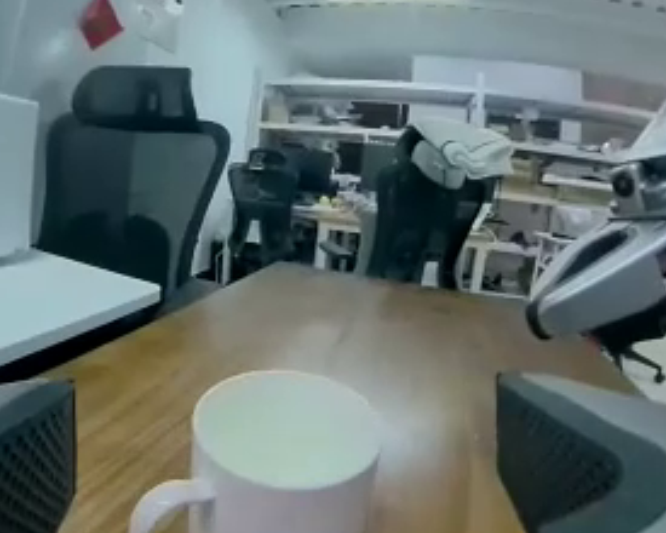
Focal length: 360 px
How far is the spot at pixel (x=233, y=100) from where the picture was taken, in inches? 113.4 in.
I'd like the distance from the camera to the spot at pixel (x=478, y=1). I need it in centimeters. 276.0 cm.
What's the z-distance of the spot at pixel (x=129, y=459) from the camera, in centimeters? 21.5 cm.
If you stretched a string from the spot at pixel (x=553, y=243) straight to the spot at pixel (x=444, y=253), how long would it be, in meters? 1.955 m.
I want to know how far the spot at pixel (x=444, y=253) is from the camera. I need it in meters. 1.568 m.
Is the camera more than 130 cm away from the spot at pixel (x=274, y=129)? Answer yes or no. Yes.
